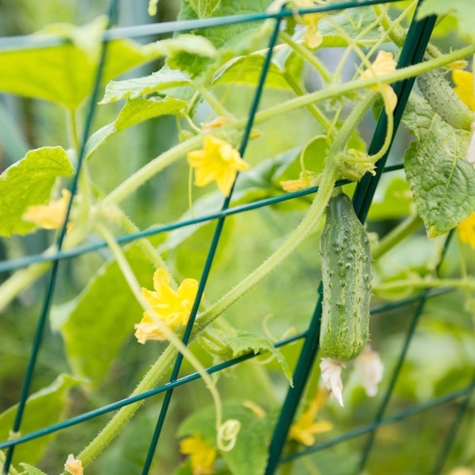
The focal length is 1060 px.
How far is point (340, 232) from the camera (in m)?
0.544
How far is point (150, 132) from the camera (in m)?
1.009
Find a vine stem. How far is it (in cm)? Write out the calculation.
Position in the image: (243, 286)
Endpoints: (83, 463), (374, 95)
Size in pixels = sqrt((374 - 83)^2 + (463 - 95)^2) = 469 px
Actual size ≈ 23.9 cm
Depth = focal length * actual size / size in pixels = 1060 * 23.9 / 469 = 54.0 cm
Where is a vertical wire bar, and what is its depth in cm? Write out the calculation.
Position in the image: (399, 363)
Endpoints: (357, 471), (452, 230)
Size in pixels = sqrt((452 - 357)^2 + (471 - 230)^2) = 259 px
Actual size ≈ 18.2 cm
Depth = focal length * actual size / size in pixels = 1060 * 18.2 / 259 = 74.5 cm
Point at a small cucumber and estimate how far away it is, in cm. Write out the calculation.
Position in the image: (344, 282)
Endpoints: (344, 194), (345, 359)
Size in pixels = sqrt((345 - 344)^2 + (359 - 194)^2) = 165 px
Actual size ≈ 8.6 cm
Depth = focal length * actual size / size in pixels = 1060 * 8.6 / 165 = 55.2 cm
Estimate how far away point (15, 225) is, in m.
0.579
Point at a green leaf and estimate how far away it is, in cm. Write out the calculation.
Position in the image: (102, 318)
Endpoints: (75, 373), (137, 247)
Size in pixels = sqrt((137 - 75)^2 + (373 - 247)^2) = 140 px
Actual size ≈ 10.2 cm
Depth = focal length * actual size / size in pixels = 1060 * 10.2 / 140 = 77.2 cm
